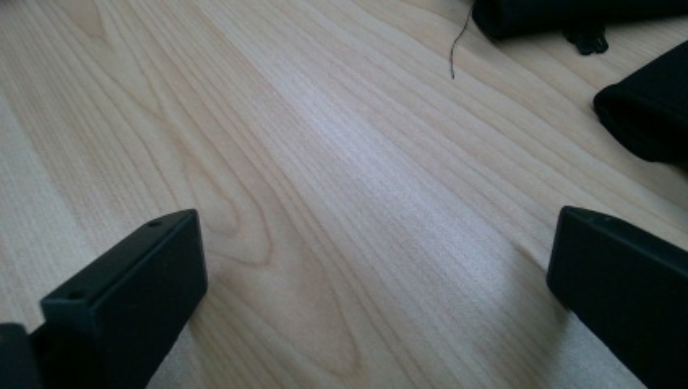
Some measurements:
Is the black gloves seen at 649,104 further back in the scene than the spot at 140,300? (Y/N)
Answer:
Y
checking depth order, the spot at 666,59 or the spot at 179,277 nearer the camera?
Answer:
spot at 179,277
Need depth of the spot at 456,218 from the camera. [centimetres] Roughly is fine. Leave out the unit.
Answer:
10
